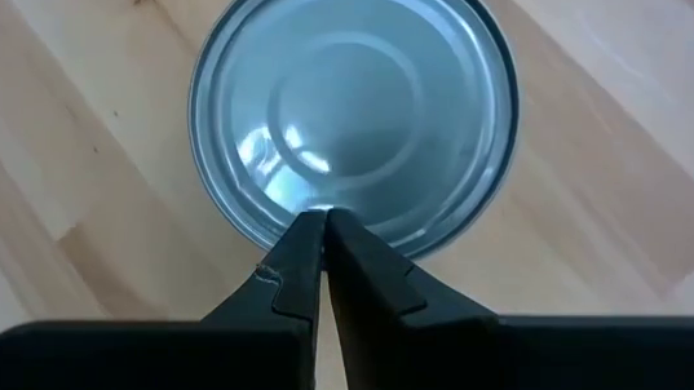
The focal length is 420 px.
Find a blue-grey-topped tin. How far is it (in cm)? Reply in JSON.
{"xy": [353, 101], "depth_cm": 12.6}
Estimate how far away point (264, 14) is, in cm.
12.4
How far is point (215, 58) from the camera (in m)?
0.125
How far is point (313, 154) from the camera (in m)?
0.128
